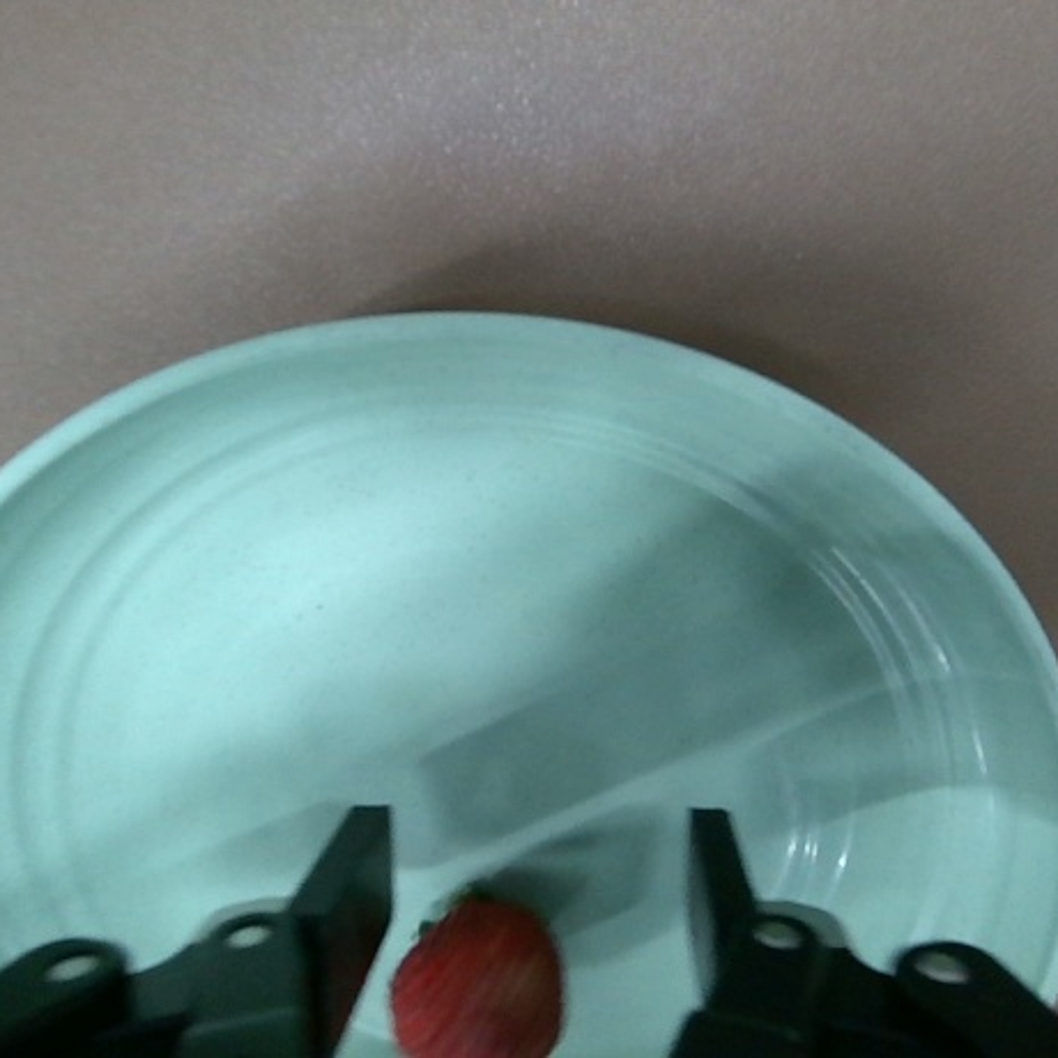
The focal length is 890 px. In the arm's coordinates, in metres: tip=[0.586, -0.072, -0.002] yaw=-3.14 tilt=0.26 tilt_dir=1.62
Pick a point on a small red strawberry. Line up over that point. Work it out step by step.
Small red strawberry: at (477, 980)
Where the gripper would land: (537, 853)
Gap right in the picture: about -0.009 m
Gap up in the picture: about -0.007 m
Picture right, in the arm's axes = (cos(yaw), sin(yaw)) = (cos(-3.14), sin(-3.14)) = (-1.000, -0.002)
Picture up, in the arm's axes = (-sin(yaw), cos(yaw)) = (0.002, -1.000)
Move = gap right * picture right + gap up * picture up = -0.009 * (-1.000, -0.002) + (-0.007) * (0.002, -1.000) = (0.009, 0.007) m
Goal = tip + move = (0.586, -0.072) + (0.009, 0.007) = (0.595, -0.065) m
Length of the move = sqrt(0.009^2 + 0.007^2) = 0.011 m
Lined up before moving (within 0.02 m)? 0.011 < 0.02, so yes
